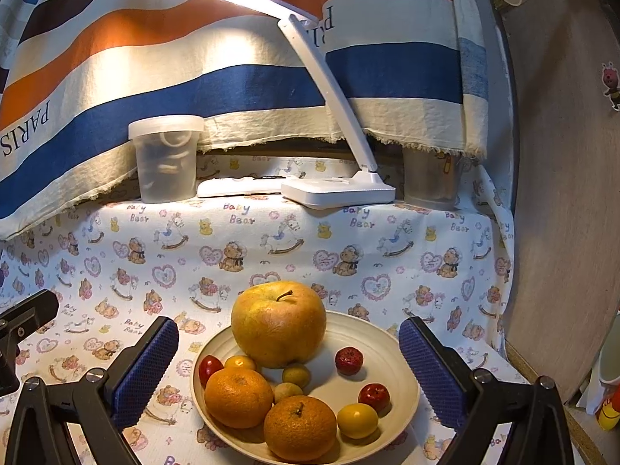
| the big yellow apple width (centimeters) | 8.1 |
| range to the plastic tub at (165, 141) (centimeters) | 27.9 |
